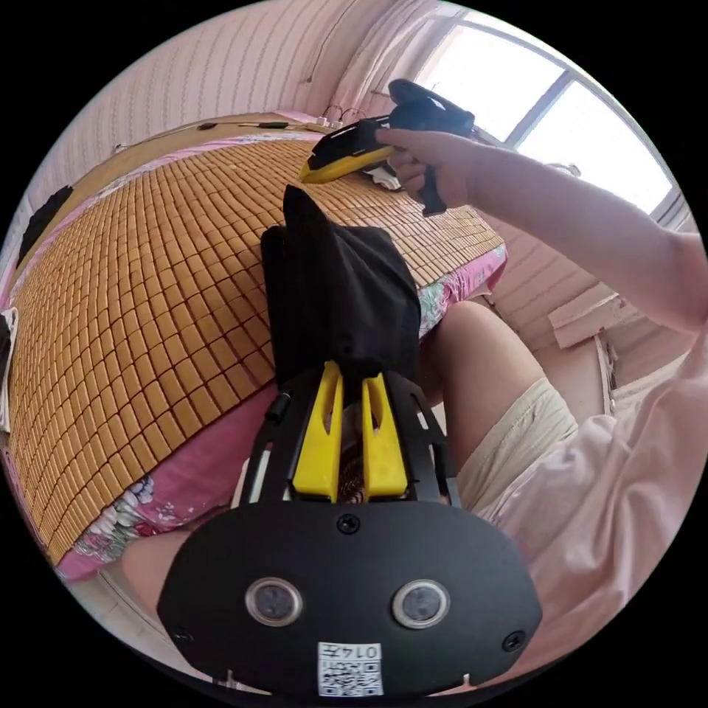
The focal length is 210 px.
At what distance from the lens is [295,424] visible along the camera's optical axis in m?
0.080

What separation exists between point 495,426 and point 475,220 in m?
0.820

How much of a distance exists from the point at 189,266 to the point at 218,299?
0.083 meters

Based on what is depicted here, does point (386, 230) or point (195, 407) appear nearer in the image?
point (195, 407)

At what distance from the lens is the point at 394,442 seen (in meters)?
0.075

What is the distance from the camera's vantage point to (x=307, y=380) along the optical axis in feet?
0.335

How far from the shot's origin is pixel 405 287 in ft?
0.982

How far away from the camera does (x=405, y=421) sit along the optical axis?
0.271 ft

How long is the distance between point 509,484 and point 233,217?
540 millimetres

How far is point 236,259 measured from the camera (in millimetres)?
242

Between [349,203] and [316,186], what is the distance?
3.83 inches

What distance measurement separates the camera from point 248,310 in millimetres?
224

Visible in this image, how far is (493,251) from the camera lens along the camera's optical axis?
1.836ft

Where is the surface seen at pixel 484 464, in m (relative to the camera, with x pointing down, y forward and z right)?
(0.118, 0.198, 0.149)

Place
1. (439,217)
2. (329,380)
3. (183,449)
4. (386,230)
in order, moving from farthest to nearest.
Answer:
1. (439,217)
2. (386,230)
3. (183,449)
4. (329,380)

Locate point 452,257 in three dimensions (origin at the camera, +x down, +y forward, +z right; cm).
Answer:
(-24.7, 42.3, 22.7)

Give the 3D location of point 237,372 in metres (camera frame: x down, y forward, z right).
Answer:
(0.011, 0.196, -0.124)

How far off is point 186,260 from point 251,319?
15.5 cm

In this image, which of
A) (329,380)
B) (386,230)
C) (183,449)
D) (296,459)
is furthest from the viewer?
(386,230)

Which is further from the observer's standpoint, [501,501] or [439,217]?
[439,217]

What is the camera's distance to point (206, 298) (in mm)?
211

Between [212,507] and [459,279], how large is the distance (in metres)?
0.577

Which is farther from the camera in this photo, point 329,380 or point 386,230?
point 386,230
